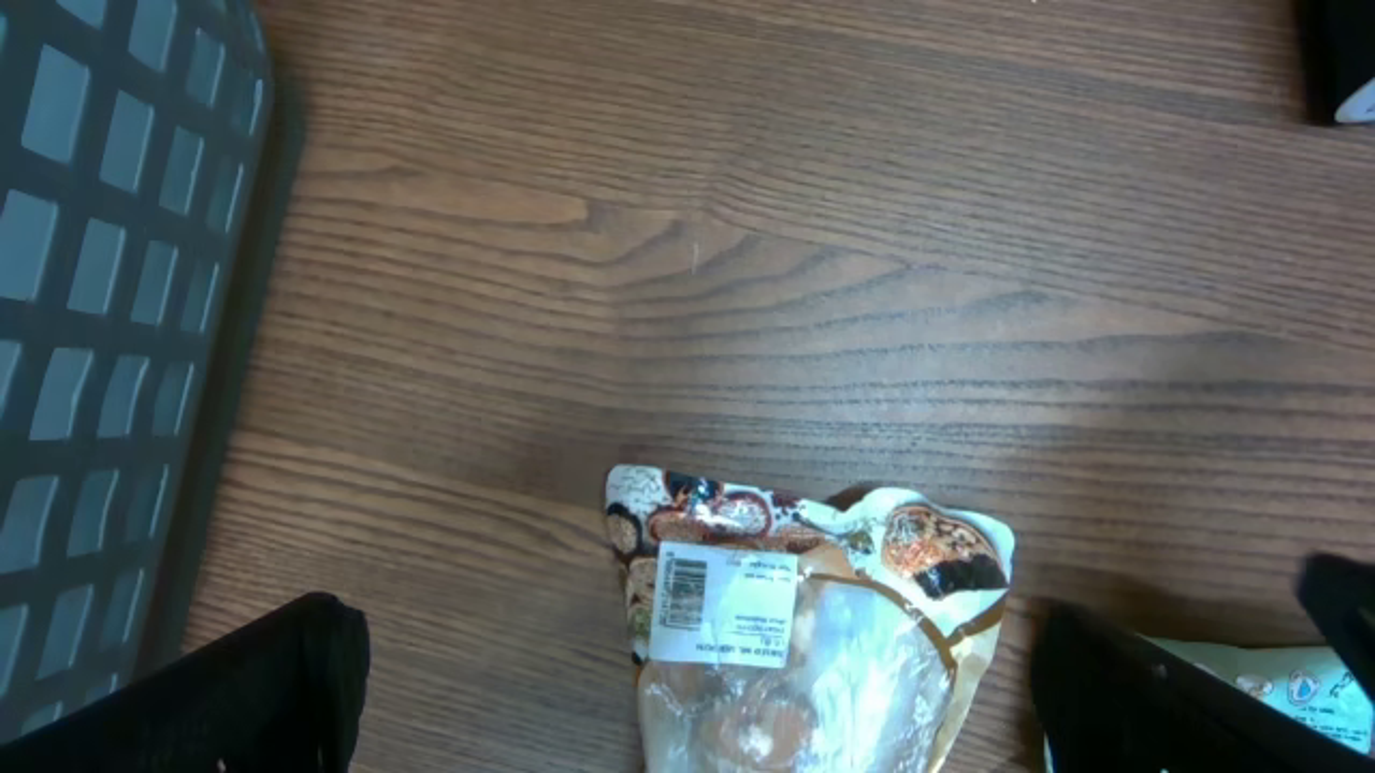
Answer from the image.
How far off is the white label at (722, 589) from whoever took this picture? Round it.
24 centimetres
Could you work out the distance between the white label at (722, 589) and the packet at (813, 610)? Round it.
3 centimetres
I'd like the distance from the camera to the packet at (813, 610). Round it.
25 centimetres
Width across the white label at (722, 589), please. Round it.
5 centimetres
